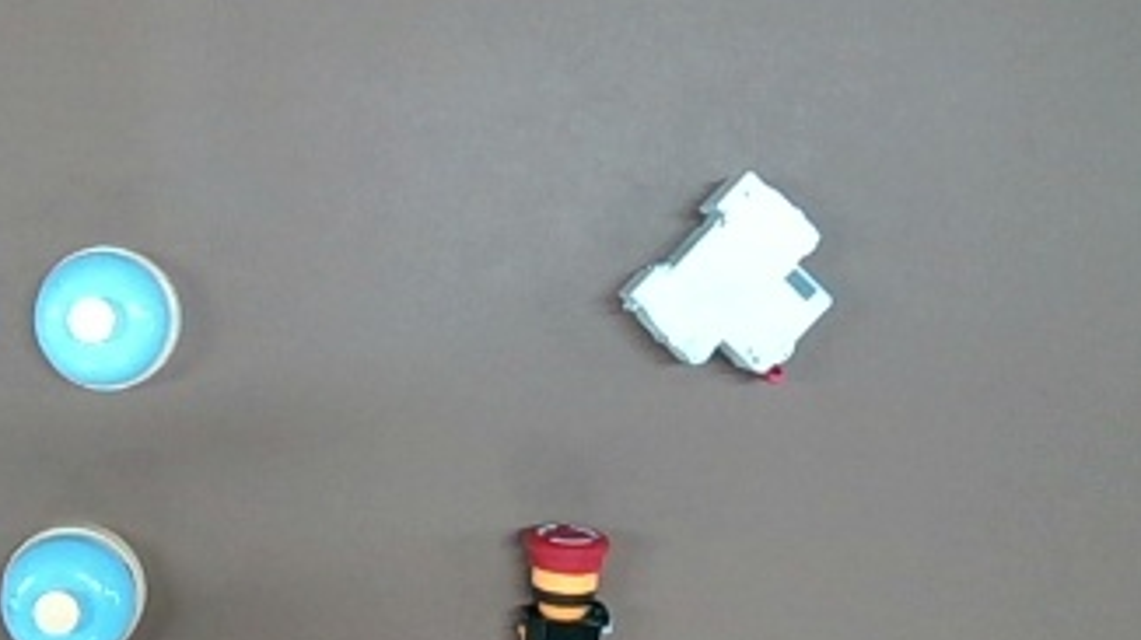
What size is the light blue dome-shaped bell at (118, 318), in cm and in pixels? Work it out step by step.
True size: about 6.0 cm
Opposite edges: (36, 318), (180, 318)
Size in the image = 180 - 36 = 144 px
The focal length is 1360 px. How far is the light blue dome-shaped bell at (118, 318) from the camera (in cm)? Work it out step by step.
Depth = focal length * true size / size in the image = 1360 * 6.0 / 144 = 56.7 cm
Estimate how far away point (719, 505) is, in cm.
62.1
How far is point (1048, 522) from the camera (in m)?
0.62
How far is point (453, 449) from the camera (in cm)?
61.9
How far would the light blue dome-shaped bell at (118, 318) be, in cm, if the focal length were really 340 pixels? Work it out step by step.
Depth = focal length * true size / size in the image = 340 * 6.0 / 144 = 14.2 cm
